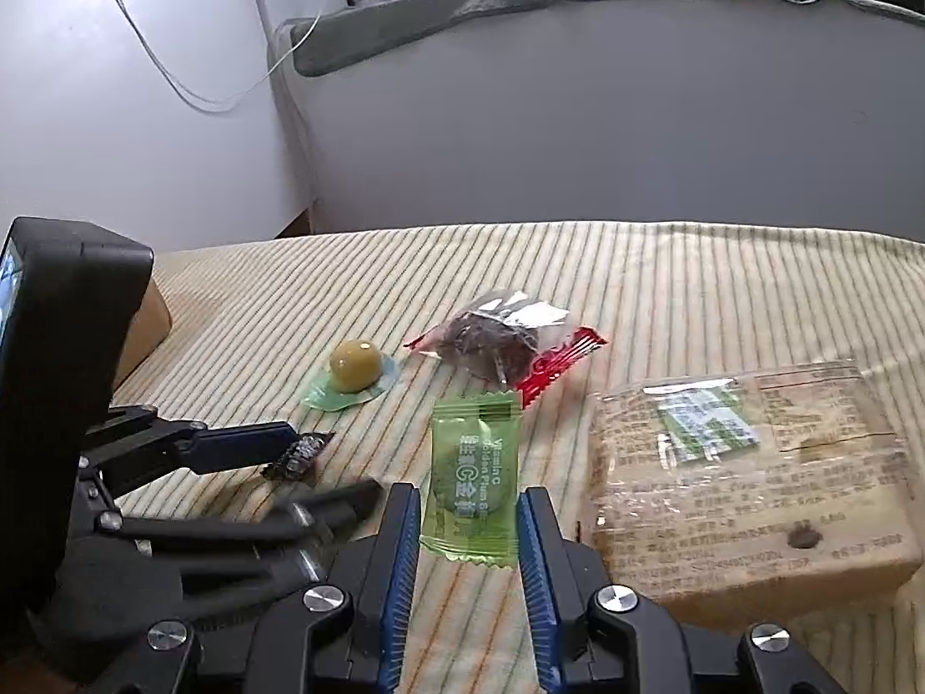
For the green sweet wrapper at pixel <475, 431>, the width is two centimetres.
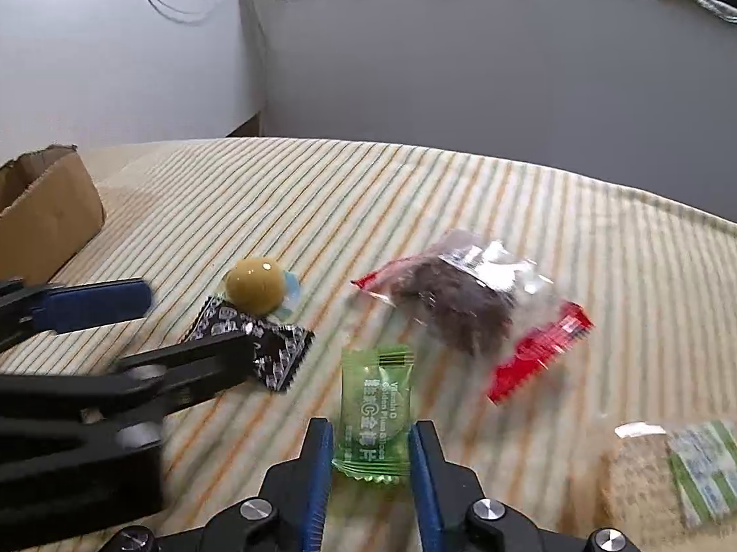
For the green packet at pixel <376, 377>, the width is two centimetres.
